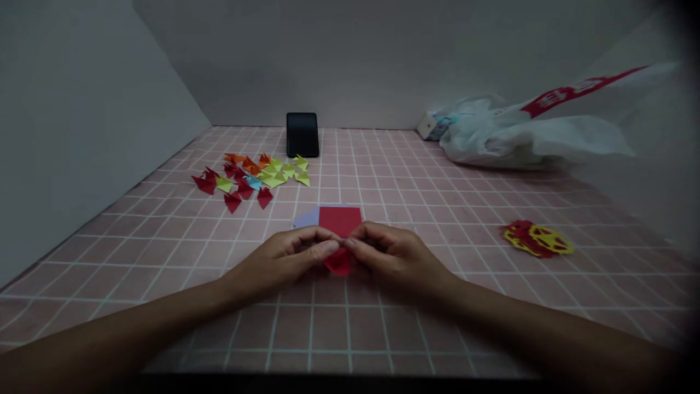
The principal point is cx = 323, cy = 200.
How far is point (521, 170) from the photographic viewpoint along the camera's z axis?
0.398 metres

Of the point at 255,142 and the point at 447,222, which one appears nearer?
the point at 447,222

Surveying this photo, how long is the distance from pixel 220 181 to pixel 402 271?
1.182 feet

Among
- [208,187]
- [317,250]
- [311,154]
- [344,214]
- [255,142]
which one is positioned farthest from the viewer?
[255,142]

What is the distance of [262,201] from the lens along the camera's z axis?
1.011 feet

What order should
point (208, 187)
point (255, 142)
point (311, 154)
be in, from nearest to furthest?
point (208, 187) → point (311, 154) → point (255, 142)

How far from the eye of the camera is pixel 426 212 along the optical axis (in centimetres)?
30.4

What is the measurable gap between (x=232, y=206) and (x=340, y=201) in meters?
0.194

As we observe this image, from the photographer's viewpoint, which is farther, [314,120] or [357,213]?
[314,120]

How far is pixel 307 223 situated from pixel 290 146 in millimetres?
263

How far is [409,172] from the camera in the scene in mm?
383

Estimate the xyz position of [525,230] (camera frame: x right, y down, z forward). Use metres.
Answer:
(0.329, 0.064, 0.277)

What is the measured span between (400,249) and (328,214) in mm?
140

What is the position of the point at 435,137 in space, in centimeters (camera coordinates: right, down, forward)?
(30.6, -22.9, 46.4)

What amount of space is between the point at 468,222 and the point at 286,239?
1.008ft

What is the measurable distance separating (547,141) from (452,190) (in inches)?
6.48

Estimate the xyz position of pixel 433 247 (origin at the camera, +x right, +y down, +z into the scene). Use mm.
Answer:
(166, 93, 257)

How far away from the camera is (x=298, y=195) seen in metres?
0.322

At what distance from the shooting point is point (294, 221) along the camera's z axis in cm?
28.3

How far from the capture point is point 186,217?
280 millimetres

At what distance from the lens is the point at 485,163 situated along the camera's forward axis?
0.364 m

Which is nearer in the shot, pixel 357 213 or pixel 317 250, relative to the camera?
pixel 317 250

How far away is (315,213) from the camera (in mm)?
293
